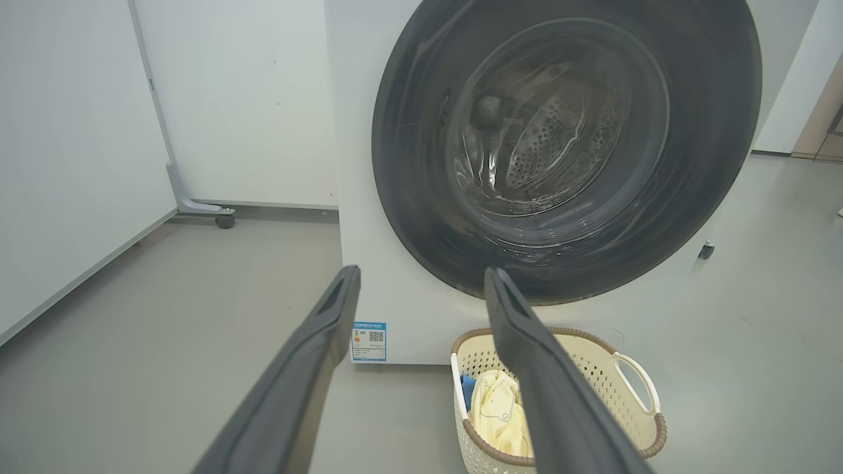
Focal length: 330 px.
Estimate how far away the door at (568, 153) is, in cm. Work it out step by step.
Actual size ≈ 46.8 cm
Edges: (371, 153), (746, 153)
Apparent size = 746 − 371 = 375 px
Distance from the camera = focal length × actual size / apparent size = 330 × 46.8 / 375 = 41.2 cm
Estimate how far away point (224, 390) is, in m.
0.584
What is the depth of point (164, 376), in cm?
60.0
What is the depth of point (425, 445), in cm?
51.9
